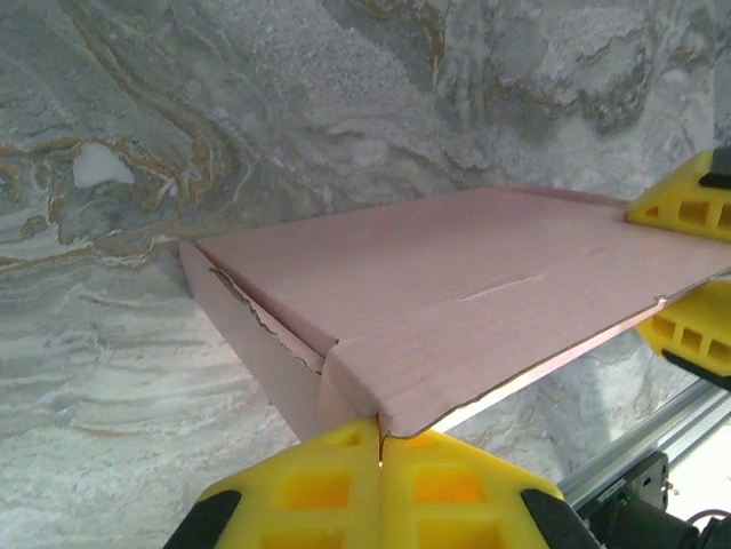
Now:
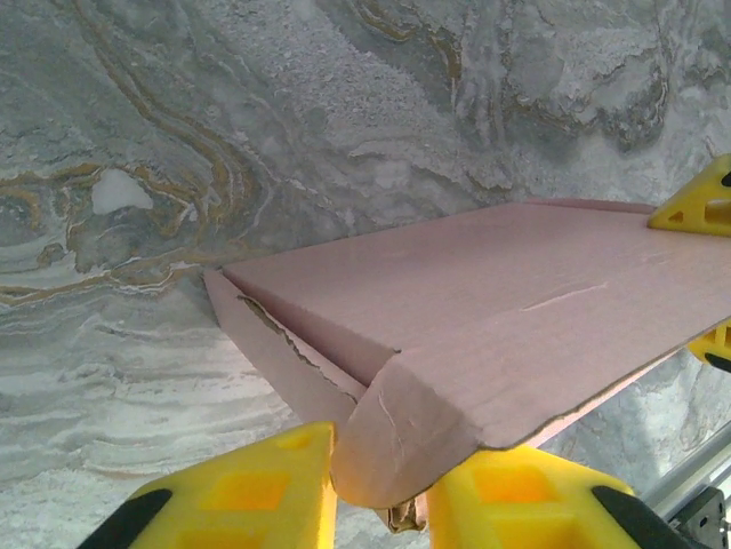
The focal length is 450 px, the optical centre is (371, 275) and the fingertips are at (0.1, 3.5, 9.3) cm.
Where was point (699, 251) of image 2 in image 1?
[640, 243]
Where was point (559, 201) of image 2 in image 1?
[528, 188]
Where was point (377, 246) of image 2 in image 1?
[345, 227]
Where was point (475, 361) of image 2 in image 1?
[401, 352]
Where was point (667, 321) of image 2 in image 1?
[583, 314]
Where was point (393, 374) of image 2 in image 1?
[333, 363]
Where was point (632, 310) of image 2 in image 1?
[555, 302]
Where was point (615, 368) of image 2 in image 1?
[521, 360]
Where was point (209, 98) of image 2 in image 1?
[190, 73]
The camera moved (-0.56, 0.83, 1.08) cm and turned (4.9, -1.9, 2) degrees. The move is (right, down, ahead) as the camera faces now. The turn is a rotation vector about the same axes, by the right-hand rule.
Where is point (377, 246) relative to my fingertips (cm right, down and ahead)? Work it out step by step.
In image 1: (345, 227)
Lens distortion: small
With the camera's turn undone = (345, 227) rotated by (-4.9, 1.9, -2) degrees = (359, 266)
Shift in y = 266 - 246 = 20 px
Pixels from centre = 266 - 275 = -9 px
Depth = (focal length × move down - pixels from centre × move ahead) / shift = (450 × 0.83 - (-9) × 1.08) / 20 = (373.5 - (-9.72)) / 20 = 383.22 / 20 = 19.2 cm
Right of the camera = (x - centre x) × depth / focal length = (377 - 371) × 19.2 / 450 = 0.3 cm
Down from the camera = (y - centre y) × depth / focal length = (246 - 275) × 19.2 / 450 = -1.2 cm
From the fingertips = (right, down, depth) - fingertips = (0.3, -1.2, 19.2) - (0.1, 3.5, 9.3) = (0.2, -4.7, 9.9) cm
Would closing now pinch that exact spot? no
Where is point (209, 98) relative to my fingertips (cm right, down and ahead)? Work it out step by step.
In image 1: (190, 73)
Lens distortion: small
With the camera's turn undone = (190, 73) rotated by (-4.9, 1.9, -2) degrees = (207, 126)
Shift in y = 126 - 98 = 28 px
Pixels from centre = 126 - 275 = -149 px
Depth = (focal length × move down - pixels from centre × move ahead) / shift = (450 × 0.83 - (-149) × 1.08) / 28 = (373.5 - (-160.92)) / 28 = 534.42 / 28 = 19.1 cm
Right of the camera = (x - centre x) × depth / focal length = (209 - 371) × 19.1 / 450 = -6.9 cm
Down from the camera = (y - centre y) × depth / focal length = (98 - 275) × 19.1 / 450 = -7.5 cm
From the fingertips = (right, down, depth) - fingertips = (-6.9, -7.5, 19.1) - (0.1, 3.5, 9.3) = (-7.0, -11.0, 9.8) cm
Would closing now pinch that exact spot? no
